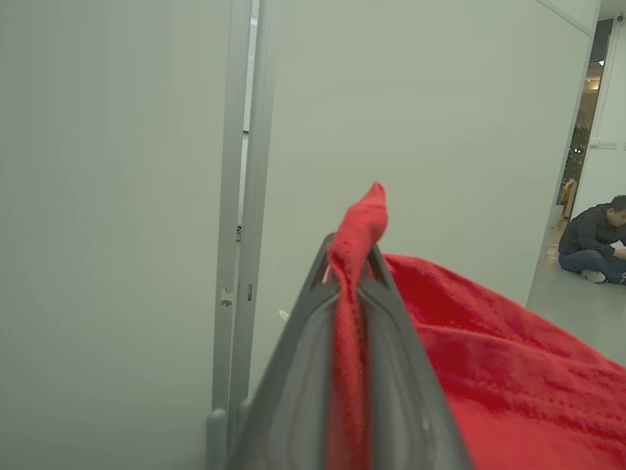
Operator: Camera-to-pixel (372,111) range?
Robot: 67.4 centimeters
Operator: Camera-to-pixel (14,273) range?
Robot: 46.2 centimeters
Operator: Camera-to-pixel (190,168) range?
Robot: 53.9 centimeters
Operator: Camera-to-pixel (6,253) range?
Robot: 45.3 centimeters
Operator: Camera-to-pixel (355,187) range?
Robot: 70.0 centimeters
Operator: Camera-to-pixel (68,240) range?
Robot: 48.3 centimeters
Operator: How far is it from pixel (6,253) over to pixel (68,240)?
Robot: 7.4 centimeters
